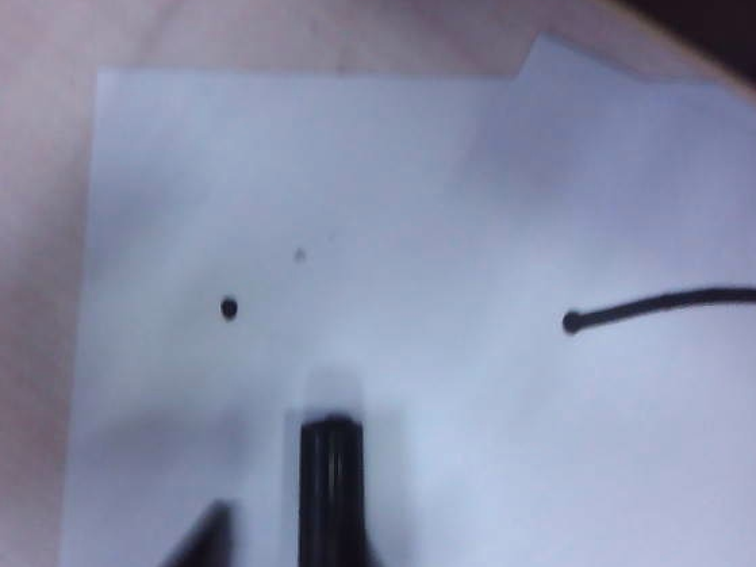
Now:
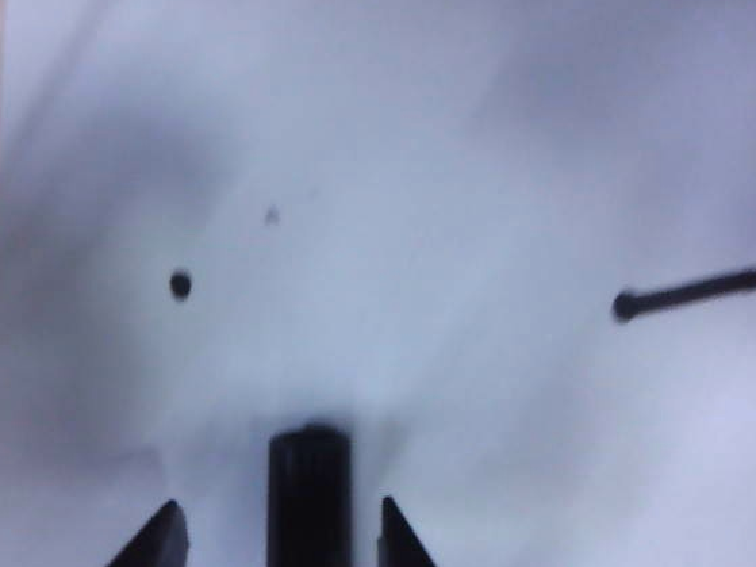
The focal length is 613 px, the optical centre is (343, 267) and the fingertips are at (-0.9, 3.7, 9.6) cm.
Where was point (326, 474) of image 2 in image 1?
[346, 451]
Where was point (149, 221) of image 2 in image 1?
[204, 259]
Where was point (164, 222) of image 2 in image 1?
[216, 260]
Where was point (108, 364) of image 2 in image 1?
[173, 370]
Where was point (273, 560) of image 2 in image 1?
[305, 528]
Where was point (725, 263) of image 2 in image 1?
[649, 288]
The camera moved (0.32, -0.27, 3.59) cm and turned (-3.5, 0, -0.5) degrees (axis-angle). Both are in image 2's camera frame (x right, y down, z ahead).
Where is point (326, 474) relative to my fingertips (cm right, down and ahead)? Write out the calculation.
Same point in image 1: (346, 451)
Lens distortion: small
Corrected for the turn = (346, 451) rotated by (3.5, 0, 0.5) degrees = (345, 411)
Disparity in y = 411 − 474 = -63 px
Pixels from centre = 411 − 267 = 144 px
Depth = (focal length × move down − pixels from centre × move ahead) ÷ disparity = (613 × (-0.27) − 144 × 3.59) ÷ (-63) = (-165.51 − 516.96) ÷ (-63) = -682.47 ÷ (-63) = 10.8 cm
Right of the camera = (x − centre x) × depth ÷ focal length = (326 − 343) × 10.8 ÷ 613 = -0.3 cm
Down from the camera = (y − centre y) × depth ÷ focal length = (474 − 267) × 10.8 ÷ 613 = 3.6 cm
Offset = (right, down, depth) − fingertips = (-0.3, 3.6, 10.8) − (-0.9, 3.7, 9.6) = (0.6, -0.1, 1.2) cm
Would closing now pinch that exact spot? maybe
